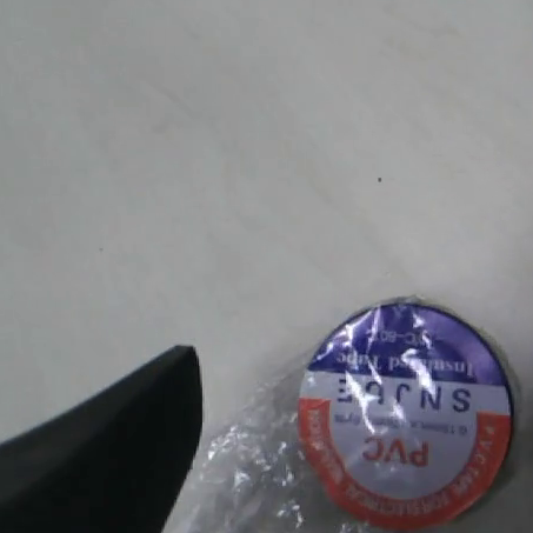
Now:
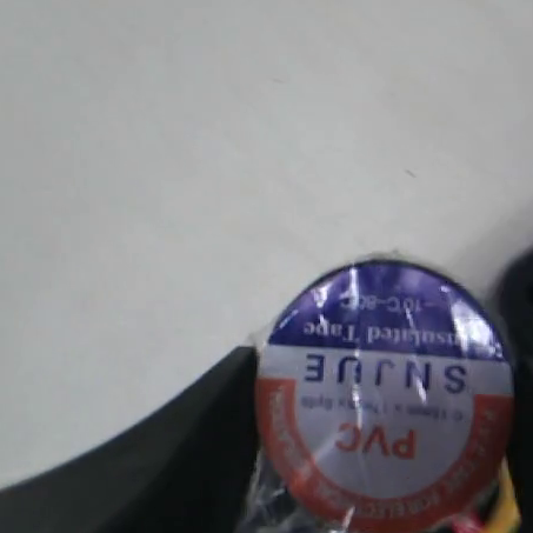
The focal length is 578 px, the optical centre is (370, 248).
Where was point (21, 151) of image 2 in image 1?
[16, 250]
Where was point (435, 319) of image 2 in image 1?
moved
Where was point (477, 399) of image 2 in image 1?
moved
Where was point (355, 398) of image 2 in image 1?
moved
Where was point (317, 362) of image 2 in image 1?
moved
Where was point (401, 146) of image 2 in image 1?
out of view
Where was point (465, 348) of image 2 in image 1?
moved
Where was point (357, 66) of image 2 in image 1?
[494, 150]
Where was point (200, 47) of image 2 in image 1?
[274, 119]
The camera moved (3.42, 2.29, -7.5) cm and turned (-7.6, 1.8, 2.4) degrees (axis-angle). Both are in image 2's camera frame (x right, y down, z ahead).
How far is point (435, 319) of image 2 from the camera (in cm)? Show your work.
In image 1: it moved, so can't triangulate
Depth by eye: about 10.1 cm
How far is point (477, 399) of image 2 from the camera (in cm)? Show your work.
In image 1: it moved, so can't triangulate
Depth by eye: about 9.9 cm
